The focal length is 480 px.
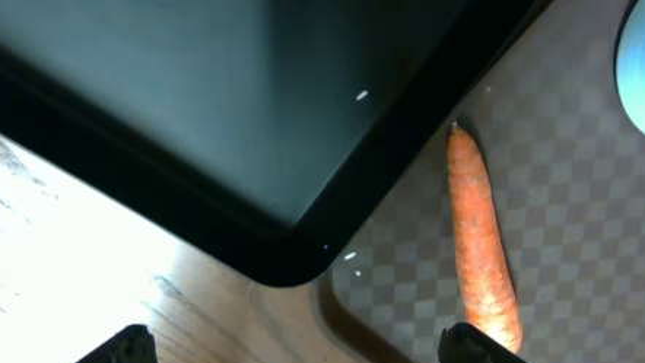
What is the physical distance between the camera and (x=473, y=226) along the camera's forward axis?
0.241m

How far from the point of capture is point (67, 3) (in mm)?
195

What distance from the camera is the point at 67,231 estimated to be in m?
0.225

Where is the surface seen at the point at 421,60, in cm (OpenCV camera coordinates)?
(4.7, -5.8, 23.1)

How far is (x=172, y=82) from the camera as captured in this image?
213mm

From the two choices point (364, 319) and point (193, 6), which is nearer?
point (193, 6)

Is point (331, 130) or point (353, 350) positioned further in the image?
point (353, 350)

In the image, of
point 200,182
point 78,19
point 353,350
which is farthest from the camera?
point 353,350

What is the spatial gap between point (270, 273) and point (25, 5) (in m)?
0.157

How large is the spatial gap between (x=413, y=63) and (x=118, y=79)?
0.138 meters

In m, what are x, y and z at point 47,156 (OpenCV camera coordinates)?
(-0.107, -0.010, 0.178)

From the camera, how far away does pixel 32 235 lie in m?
0.223

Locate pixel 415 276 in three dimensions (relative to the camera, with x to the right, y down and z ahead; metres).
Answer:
(0.051, 0.053, 0.267)

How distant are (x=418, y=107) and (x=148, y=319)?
17.7 cm

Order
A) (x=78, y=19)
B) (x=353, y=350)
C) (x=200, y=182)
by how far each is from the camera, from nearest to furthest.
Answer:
(x=78, y=19) < (x=200, y=182) < (x=353, y=350)

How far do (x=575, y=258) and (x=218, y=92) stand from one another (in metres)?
0.224

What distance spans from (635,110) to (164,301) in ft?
0.858

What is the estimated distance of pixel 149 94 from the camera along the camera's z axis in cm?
21.2

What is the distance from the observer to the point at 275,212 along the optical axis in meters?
0.240

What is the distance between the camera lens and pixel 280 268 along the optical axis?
0.221 metres

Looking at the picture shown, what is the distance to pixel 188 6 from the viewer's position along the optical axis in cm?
20.5

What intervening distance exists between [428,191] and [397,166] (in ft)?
0.152

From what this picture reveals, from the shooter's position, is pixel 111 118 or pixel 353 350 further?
pixel 353 350
